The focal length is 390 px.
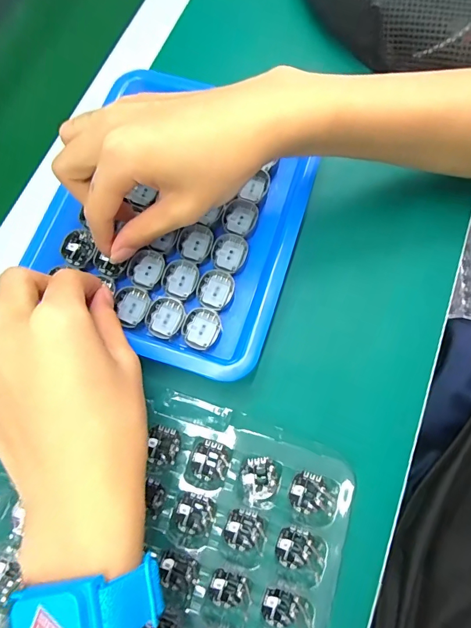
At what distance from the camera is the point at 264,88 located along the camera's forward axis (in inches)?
8.46

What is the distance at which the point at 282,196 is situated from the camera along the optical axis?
0.938ft

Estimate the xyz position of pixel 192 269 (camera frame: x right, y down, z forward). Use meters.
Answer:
(-0.031, -0.032, 0.279)

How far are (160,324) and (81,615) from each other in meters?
0.164

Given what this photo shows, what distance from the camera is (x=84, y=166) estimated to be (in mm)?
227

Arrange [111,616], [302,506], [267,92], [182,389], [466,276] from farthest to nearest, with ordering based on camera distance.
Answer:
[466,276], [182,389], [302,506], [267,92], [111,616]

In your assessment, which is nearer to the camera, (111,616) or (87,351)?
(111,616)

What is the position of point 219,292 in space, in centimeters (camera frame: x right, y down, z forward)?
(-1.1, -1.5, 27.4)

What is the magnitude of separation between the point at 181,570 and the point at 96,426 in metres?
0.127

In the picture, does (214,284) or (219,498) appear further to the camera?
(214,284)

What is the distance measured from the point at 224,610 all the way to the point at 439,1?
0.450 meters

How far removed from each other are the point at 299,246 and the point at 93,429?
0.694ft

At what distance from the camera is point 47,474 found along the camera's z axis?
0.164 meters

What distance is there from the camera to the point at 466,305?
0.703 metres

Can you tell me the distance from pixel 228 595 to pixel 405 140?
288 millimetres

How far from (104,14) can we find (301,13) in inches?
24.21

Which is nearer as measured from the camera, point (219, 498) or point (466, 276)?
point (219, 498)

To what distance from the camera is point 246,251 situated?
11.13 inches

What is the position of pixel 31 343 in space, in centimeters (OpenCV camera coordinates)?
(-9.0, 1.3, 17.0)

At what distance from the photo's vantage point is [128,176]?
0.205m

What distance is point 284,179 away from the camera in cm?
28.8

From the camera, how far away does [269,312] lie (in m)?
0.261

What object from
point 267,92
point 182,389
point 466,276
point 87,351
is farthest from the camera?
point 466,276
